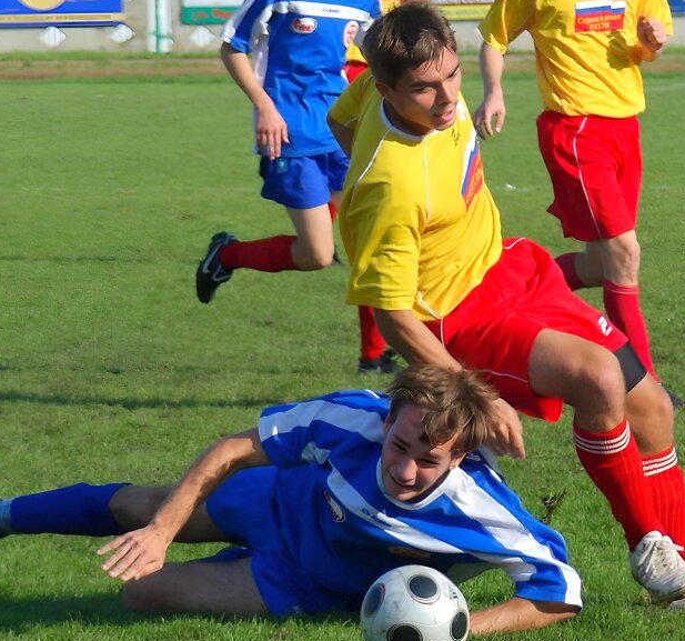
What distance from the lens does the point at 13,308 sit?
1725 cm

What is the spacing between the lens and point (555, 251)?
64.7 ft

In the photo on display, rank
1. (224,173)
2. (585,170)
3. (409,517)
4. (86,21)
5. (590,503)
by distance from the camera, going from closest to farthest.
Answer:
(409,517) → (590,503) → (585,170) → (224,173) → (86,21)

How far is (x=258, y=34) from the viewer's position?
1477 centimetres

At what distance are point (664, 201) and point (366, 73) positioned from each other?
13.6 meters

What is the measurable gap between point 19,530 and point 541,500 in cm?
199

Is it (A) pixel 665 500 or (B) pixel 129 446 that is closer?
(A) pixel 665 500

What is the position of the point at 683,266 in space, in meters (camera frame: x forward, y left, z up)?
(18.56, -2.00, 0.32)

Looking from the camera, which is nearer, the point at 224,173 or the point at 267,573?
the point at 267,573

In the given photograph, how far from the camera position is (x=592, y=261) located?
1372cm

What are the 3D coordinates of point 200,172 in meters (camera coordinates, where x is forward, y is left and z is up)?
(27.49, 1.23, 1.28)

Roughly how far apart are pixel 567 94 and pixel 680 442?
2428 mm

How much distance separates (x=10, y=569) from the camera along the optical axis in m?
9.35

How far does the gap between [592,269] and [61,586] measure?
5084 mm

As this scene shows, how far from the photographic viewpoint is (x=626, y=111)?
44.3 ft

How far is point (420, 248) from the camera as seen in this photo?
862 centimetres

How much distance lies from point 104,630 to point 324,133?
697 cm

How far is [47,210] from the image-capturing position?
943 inches

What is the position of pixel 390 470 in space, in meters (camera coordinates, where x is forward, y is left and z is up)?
(7.54, -0.11, -0.36)

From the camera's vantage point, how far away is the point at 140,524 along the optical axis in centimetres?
857

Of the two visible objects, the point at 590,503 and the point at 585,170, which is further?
the point at 585,170

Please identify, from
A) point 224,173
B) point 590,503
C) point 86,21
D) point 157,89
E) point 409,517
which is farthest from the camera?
point 86,21

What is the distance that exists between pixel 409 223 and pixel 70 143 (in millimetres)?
23163
